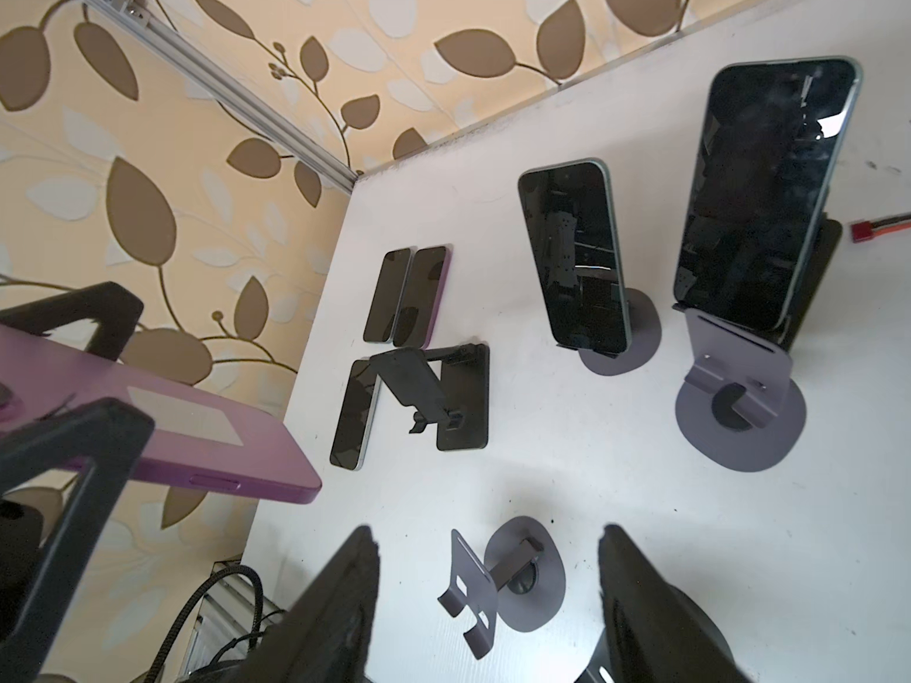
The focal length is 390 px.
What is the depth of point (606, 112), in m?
0.49
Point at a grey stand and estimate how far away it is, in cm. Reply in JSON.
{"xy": [518, 589], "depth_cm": 35.8}
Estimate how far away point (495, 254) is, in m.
0.52
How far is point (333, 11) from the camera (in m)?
0.51
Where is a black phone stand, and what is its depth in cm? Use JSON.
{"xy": [460, 430], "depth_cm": 45.2}
